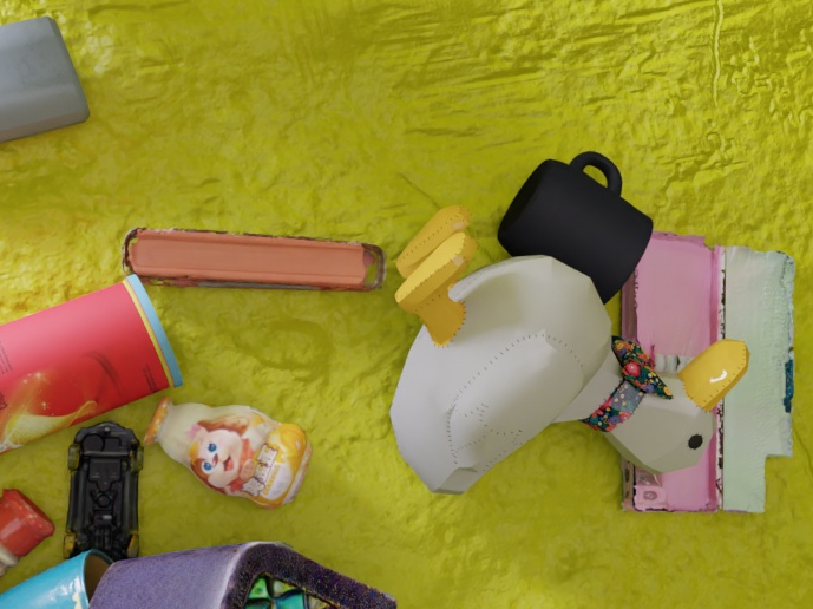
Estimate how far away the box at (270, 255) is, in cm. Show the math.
Edges: (122, 255), (385, 265)
Physical span ≈ 18.8 cm
Apparent span = √((385 − 122)² + (265 − 255)²) = 263 px
Focal length ≈ 1080 px
Distance from the camera = focal length × physical span ÷ apparent span = 1080 × 18.8 ÷ 263 = 77.2 cm
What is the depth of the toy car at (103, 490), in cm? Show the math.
Edges: (117, 423), (111, 560)
Physical span ≈ 9.3 cm
Apparent span = √((117 − 111)² + (560 − 423)²) = 137 px
Distance from the camera = focal length × physical span ÷ apparent span = 1080 × 9.3 ÷ 137 = 73.3 cm
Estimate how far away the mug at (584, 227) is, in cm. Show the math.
Edges: (519, 189), (644, 252)
Physical span ≈ 11.0 cm
Apparent span = √((644 − 519)² + (252 − 189)²) = 140 px
Distance from the camera = focal length × physical span ÷ apparent span = 1080 × 11.0 ÷ 140 = 84.9 cm
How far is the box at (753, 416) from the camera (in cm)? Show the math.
Edges: (699, 237), (699, 511)
Physical span ≈ 22.8 cm
Apparent span = 511 − 237 = 274 px
Distance from the camera = focal length × physical span ÷ apparent span = 1080 × 22.8 ÷ 274 = 89.9 cm
